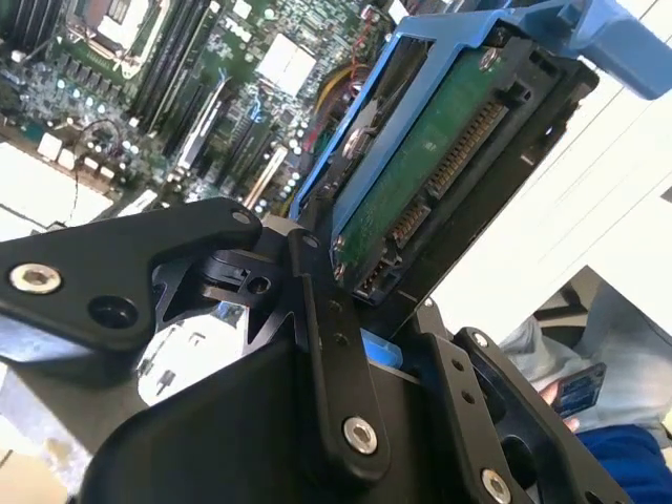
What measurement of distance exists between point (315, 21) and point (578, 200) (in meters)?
0.379

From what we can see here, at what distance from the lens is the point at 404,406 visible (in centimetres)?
8.8

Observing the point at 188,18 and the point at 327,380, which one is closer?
the point at 327,380

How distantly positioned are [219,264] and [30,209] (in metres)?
0.344

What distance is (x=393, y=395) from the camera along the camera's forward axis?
0.090 metres

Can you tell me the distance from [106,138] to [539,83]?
46.4 cm

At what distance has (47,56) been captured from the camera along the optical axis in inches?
16.23

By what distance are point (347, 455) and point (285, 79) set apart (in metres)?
0.416

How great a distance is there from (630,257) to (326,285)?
2.482 feet

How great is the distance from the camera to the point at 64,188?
1.340 ft

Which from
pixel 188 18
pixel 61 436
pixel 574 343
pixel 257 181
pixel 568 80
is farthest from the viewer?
pixel 574 343

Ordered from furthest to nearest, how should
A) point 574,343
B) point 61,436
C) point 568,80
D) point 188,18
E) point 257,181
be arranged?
point 574,343, point 257,181, point 188,18, point 568,80, point 61,436

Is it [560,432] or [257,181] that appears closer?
[560,432]

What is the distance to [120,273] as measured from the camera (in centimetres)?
7.5

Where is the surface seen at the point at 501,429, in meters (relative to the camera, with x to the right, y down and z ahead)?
(0.042, 0.046, 0.105)

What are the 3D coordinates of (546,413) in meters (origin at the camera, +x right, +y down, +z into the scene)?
(0.052, 0.040, 0.101)

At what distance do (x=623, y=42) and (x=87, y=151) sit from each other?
0.496 metres

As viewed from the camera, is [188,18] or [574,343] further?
[574,343]

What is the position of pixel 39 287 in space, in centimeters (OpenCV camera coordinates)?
(-4.6, 0.6, 6.5)

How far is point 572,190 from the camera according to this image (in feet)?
1.681

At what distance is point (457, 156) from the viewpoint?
3.89 inches

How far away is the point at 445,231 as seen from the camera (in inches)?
4.15

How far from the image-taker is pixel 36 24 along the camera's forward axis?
39.9 centimetres
